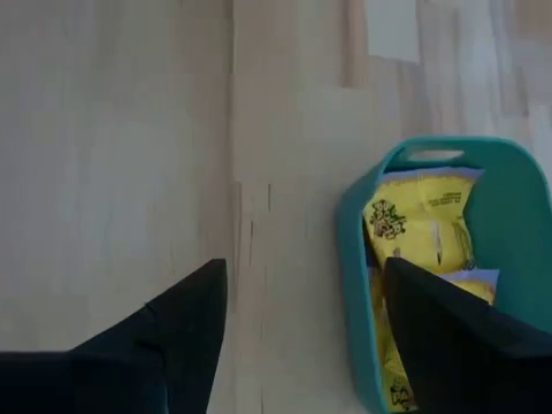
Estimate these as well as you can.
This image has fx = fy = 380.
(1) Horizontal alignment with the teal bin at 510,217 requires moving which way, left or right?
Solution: Confirmed: right.
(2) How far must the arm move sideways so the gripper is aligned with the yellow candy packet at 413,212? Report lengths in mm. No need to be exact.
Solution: Roughly 73 mm right for the yellow candy packet at 413,212.
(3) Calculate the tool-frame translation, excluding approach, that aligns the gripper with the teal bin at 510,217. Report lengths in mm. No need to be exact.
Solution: Aligning the claw with the teal bin at 510,217 in the gripper frame takes 129 mm right and 23 mm down.
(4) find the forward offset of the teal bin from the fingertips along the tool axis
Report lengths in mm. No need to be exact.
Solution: 100 mm ahead.
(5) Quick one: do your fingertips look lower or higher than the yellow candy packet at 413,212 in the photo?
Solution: In the photo, the fingertips appear lower than the yellow candy packet at 413,212.
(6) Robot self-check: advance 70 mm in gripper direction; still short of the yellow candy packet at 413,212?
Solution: yes
